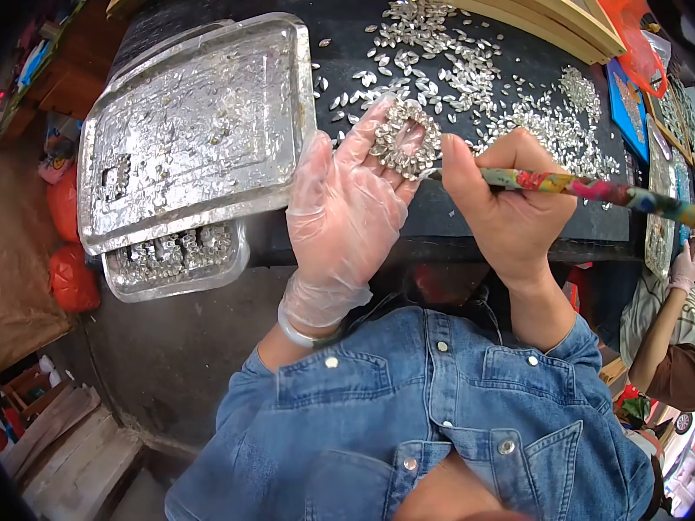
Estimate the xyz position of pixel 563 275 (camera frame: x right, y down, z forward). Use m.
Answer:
(0.419, 0.028, 0.391)

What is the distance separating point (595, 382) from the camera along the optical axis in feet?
0.53

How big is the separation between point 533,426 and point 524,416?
0.043 feet

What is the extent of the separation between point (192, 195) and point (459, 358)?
0.960 feet

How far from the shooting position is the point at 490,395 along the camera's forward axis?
0.18 meters

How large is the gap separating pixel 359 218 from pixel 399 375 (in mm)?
140

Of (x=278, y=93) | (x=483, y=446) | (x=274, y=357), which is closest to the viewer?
(x=483, y=446)

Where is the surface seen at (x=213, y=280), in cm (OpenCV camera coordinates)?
(-12.1, 1.8, 22.0)

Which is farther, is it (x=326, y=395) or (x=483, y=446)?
(x=326, y=395)

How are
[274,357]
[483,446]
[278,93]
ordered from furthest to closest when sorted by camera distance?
[274,357] > [278,93] > [483,446]

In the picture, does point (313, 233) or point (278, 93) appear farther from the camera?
point (278, 93)

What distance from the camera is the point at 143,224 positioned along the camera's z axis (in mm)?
201

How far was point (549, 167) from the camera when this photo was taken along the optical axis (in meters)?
0.10

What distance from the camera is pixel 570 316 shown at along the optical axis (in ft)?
0.68

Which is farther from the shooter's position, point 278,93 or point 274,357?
point 274,357

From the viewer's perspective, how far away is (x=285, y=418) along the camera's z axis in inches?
7.20

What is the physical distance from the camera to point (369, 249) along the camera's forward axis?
0.661 feet

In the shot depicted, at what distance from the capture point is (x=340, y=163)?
0.589 feet

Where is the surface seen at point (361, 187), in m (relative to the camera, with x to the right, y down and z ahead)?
(0.010, -0.052, 0.187)

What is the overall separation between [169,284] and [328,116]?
8.60 inches

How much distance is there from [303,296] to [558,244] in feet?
0.94

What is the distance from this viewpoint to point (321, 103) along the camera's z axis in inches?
8.37

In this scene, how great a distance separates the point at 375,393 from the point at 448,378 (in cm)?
6.5
